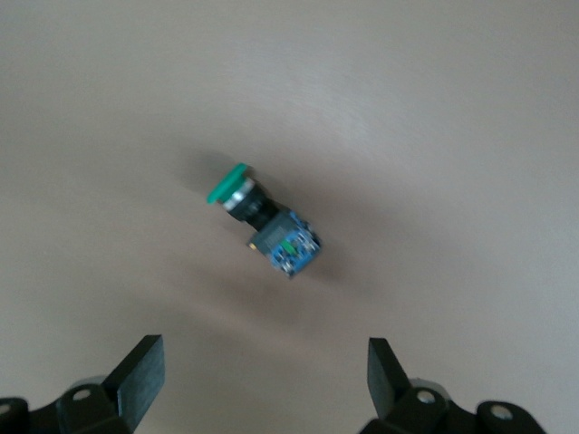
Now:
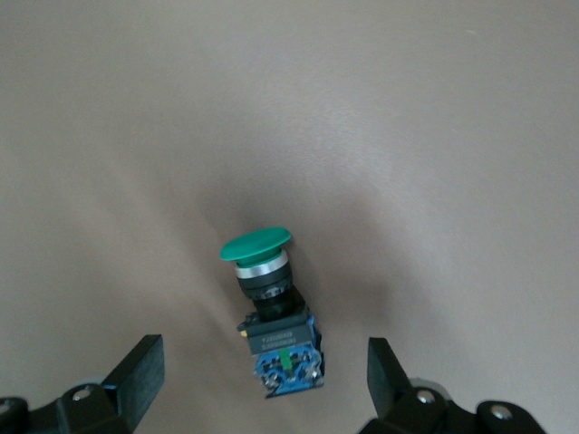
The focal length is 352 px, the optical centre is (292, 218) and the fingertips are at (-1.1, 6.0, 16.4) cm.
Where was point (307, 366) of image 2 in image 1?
[304, 243]
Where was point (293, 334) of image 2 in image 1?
[282, 227]
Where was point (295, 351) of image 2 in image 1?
[290, 237]
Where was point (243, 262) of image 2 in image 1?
[224, 198]
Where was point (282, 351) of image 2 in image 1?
[281, 242]
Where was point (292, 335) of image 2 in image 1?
[282, 228]
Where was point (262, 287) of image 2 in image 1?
[246, 208]
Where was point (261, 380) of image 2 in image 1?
[281, 270]
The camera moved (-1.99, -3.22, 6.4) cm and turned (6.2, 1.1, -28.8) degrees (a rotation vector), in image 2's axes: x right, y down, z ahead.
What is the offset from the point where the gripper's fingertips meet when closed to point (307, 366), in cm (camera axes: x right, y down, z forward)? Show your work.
In image 1: (304, 243)
Lens distortion: small
Without the rotation = (304, 243) rotated by (-6.2, -1.1, 28.8) degrees = (274, 281)
Shift in y = 281 − 366 = -85 px
Pixels from centre = 281 − 218 = 63 px
Depth = (focal length × move down − pixels from centre × move ahead) / shift = (352 × (-3.22) − 63 × 6.4) / (-85) = (-1133.44 − 403.2) / (-85) = -1536.64 / (-85) = 18.1 cm
Right of the camera = (x − centre x) × depth / focal length = (307 − 292) × 18.1 / 352 = 0.8 cm
Down from the camera = (y − centre y) × depth / focal length = (366 − 218) × 18.1 / 352 = 7.6 cm
Offset = (right, down, depth) − fingertips = (0.8, 7.6, 18.1) − (-1.1, 6.0, 16.4) = (1.9, 1.6, 1.7) cm
Would closing now pinch that exact spot? no
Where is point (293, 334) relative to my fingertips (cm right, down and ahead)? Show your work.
In image 1: (282, 227)
Lens distortion: small
Without the rotation = (282, 227) rotated by (-6.2, -1.1, 28.8) degrees = (263, 256)
Shift in y = 256 − 334 = -78 px
Pixels from centre = 256 − 218 = 38 px
Depth = (focal length × move down − pixels from centre × move ahead) / shift = (352 × (-3.22) − 38 × 6.4) / (-78) = (-1133.44 − 243.2) / (-78) = -1376.64 / (-78) = 17.6 cm
Right of the camera = (x − centre x) × depth / focal length = (293 − 292) × 17.6 / 352 = 0.1 cm
Down from the camera = (y − centre y) × depth / focal length = (334 − 218) × 17.6 / 352 = 5.8 cm
Offset = (right, down, depth) − fingertips = (0.1, 5.8, 17.6) − (-1.1, 6.0, 16.4) = (1.2, -0.2, 1.2) cm
Would closing now pinch that exact spot? maybe
